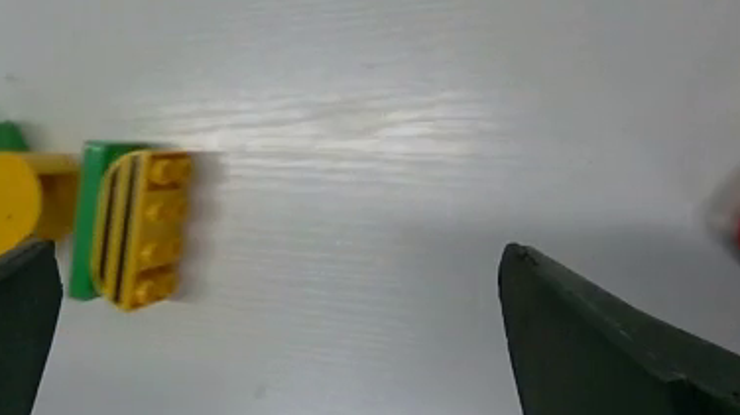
Would pushing the yellow rounded plastic brick @ <16, 195> toward the gripper mean moving it leftward in the camera's view?

No

Suppose a hand presses on the camera-view left side of the yellow rounded plastic brick @ <16, 195> and shoves it sideways; will the yellow rounded plastic brick @ <16, 195> go away from the gripper or toward the gripper?

Toward the gripper

